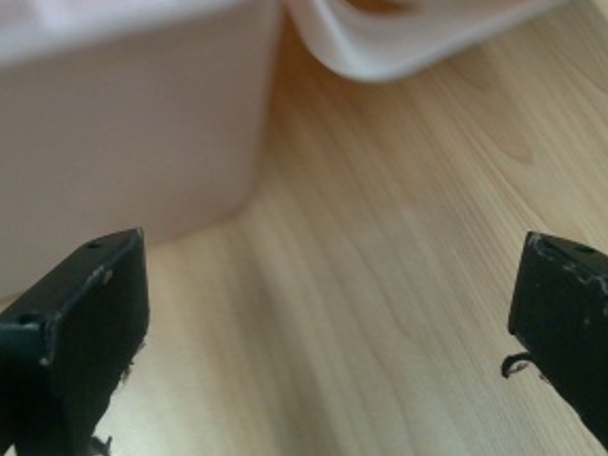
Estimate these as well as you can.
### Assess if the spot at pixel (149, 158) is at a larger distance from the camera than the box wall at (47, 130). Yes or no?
Yes

